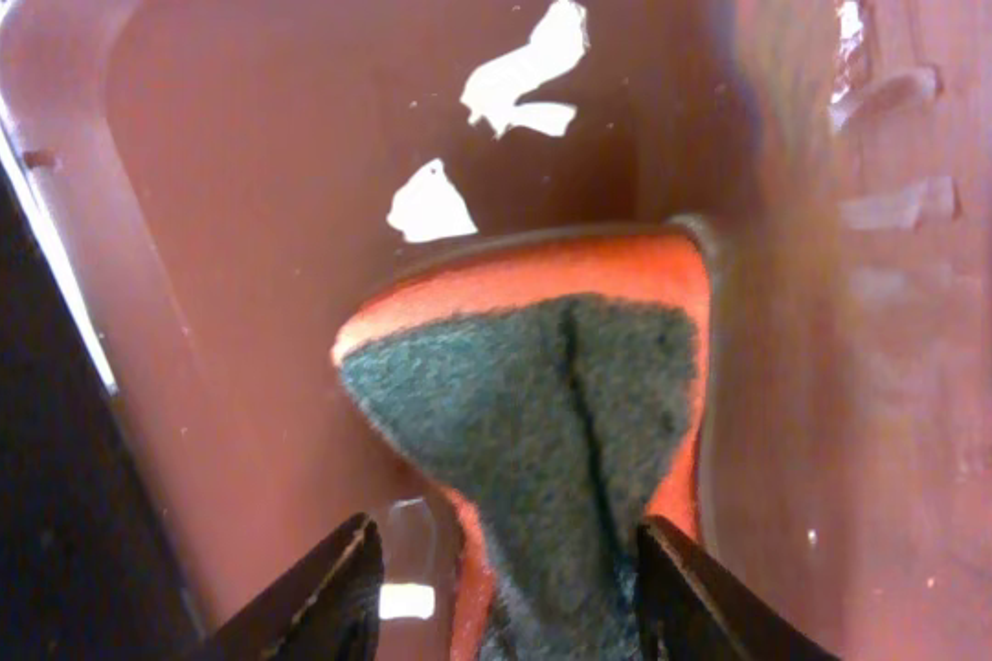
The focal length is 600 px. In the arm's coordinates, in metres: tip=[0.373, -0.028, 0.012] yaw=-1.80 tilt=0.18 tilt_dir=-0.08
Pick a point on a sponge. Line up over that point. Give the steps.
Sponge: at (529, 386)
Spot straight below the gripper: (504, 546)
Offset right in the image ~ 0.003 m
Offset up in the image ~ 0.031 m
Image right, in the arm's axes = (cos(yaw), sin(yaw)) = (cos(-1.80), sin(-1.80)) = (-0.227, -0.974)
Image up, in the arm's axes = (-sin(yaw), cos(yaw)) = (0.974, -0.227)
Move = offset right * image right + offset up * image up = 0.003 * (-0.227, -0.974) + 0.031 * (0.974, -0.227) = (0.030, -0.010) m
Goal = tip + move = (0.373, -0.028) + (0.030, -0.010) = (0.403, -0.038) m
Distance to move = sqrt(0.030**2 + (-0.010)**2) = 0.032 m
Lined up before the move (within 0.02 m)? 0.032 >= 0.02, so no
